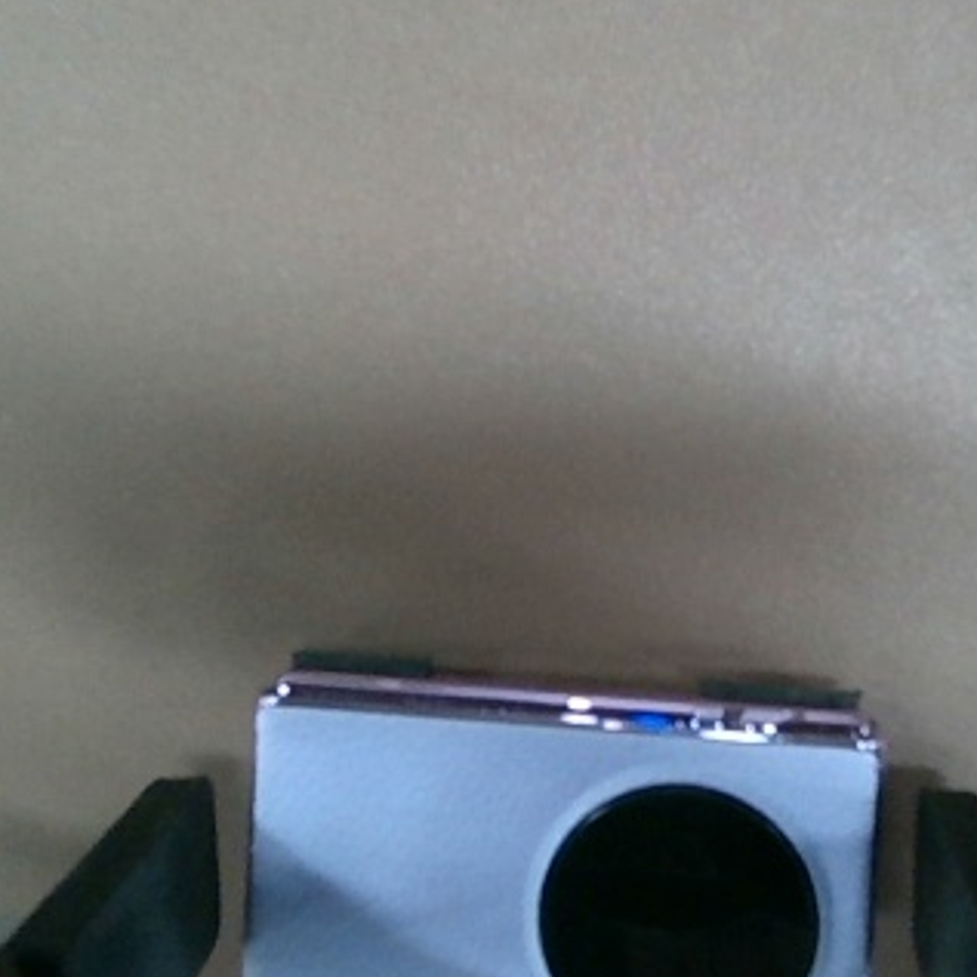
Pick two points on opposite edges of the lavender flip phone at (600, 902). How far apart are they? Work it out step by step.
Real size ≈ 7.2 cm
Edge pixels: (250, 885), (869, 915)
Size in the image = √((869 - 250)² + (915 - 885)²) = 620 px
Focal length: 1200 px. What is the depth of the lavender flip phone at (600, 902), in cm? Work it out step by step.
Depth = focal length · real size / size in the image = 1200 · 7.2 / 620 = 13.9 cm
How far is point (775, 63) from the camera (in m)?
0.153
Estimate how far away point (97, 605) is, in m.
0.157
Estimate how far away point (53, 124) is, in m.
0.158
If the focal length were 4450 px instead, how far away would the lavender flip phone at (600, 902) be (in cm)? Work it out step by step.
Depth = focal length · real size / size in the image = 4450 · 7.2 / 620 = 51.7 cm
